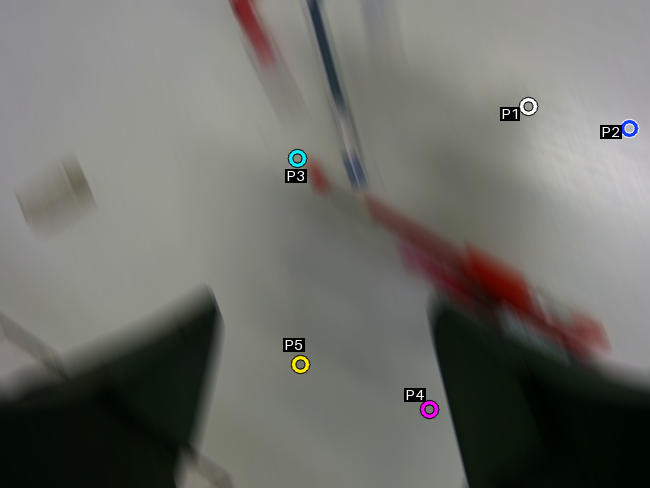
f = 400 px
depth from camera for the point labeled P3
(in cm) 19.9 cm.
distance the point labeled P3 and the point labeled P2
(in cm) 13.9 cm.
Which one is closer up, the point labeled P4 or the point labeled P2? The point labeled P2.
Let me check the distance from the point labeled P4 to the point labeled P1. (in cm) 15.3 cm.
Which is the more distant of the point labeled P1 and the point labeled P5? The point labeled P5.
